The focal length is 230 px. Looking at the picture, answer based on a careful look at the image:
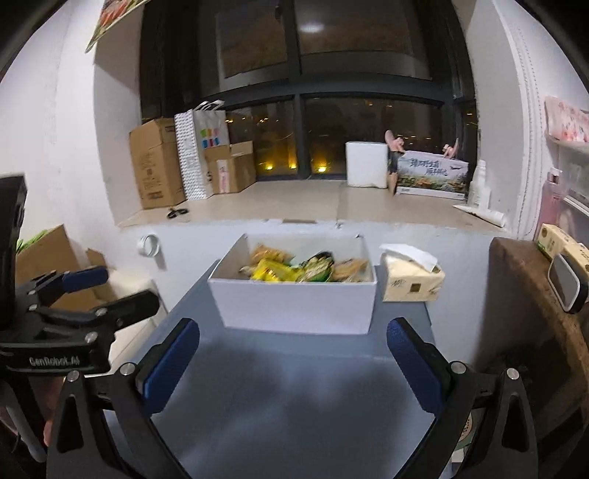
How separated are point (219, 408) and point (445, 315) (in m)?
0.700

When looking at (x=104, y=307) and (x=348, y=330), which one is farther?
(x=348, y=330)

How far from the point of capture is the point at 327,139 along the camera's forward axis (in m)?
0.952

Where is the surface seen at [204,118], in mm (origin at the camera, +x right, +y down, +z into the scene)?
(-377, -599, 808)

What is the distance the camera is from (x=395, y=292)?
43.5 centimetres

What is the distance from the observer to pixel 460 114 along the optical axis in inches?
25.23

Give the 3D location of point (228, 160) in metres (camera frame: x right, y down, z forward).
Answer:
(-0.254, -0.388, 0.853)

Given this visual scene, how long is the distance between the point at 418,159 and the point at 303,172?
1.794ft

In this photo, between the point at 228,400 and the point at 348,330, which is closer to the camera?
the point at 228,400

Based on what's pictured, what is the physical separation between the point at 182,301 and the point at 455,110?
1272 millimetres

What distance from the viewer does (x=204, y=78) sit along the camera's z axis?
3.008 feet

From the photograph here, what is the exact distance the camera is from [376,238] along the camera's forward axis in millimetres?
544

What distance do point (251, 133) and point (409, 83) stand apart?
81.2cm

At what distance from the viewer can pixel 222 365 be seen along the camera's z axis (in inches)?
13.81

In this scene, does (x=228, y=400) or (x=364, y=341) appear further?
(x=364, y=341)

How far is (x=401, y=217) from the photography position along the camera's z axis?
0.549 m

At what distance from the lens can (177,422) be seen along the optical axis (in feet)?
0.802
